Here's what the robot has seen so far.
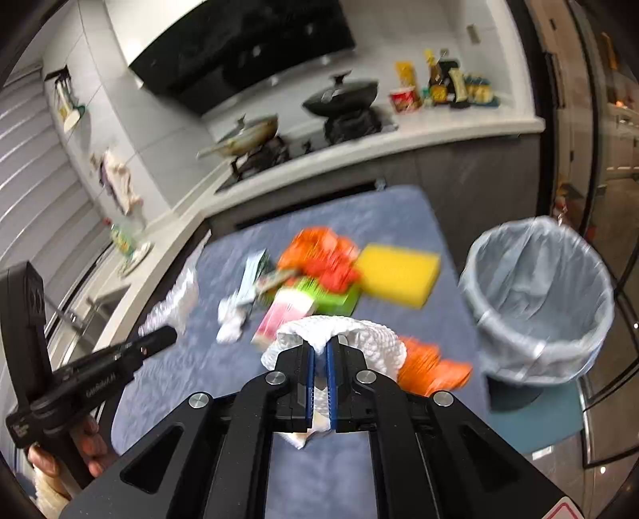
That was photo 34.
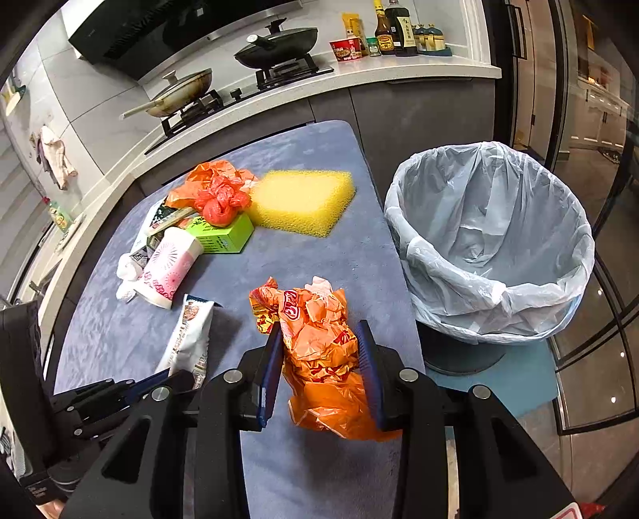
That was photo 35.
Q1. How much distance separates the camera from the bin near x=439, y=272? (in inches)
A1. Estimated at 6.9 inches.

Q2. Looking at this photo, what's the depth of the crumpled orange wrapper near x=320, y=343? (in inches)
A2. About 4.2 inches.

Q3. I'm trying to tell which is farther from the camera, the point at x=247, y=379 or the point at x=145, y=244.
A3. It would be the point at x=145, y=244.

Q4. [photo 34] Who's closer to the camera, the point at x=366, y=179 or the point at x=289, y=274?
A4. The point at x=289, y=274, I think.

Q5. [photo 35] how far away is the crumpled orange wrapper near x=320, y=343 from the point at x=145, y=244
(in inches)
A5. It's about 11.6 inches.

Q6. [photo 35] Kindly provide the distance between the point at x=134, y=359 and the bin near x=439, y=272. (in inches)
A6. Looks like 13.0 inches.

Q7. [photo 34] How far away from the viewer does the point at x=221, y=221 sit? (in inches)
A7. That's 35.5 inches.

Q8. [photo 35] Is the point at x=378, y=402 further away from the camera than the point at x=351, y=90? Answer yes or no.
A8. no

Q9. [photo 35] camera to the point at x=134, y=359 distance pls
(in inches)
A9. 8.5 inches from the camera.

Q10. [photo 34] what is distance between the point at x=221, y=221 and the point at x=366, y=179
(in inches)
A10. Roughly 22.4 inches.

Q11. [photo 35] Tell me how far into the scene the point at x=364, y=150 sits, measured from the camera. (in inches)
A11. Close to 28.1 inches.

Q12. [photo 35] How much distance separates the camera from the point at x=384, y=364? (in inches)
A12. Roughly 3.4 inches from the viewpoint.

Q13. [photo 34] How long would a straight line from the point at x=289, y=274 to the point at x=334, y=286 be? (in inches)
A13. 4.2 inches or so.

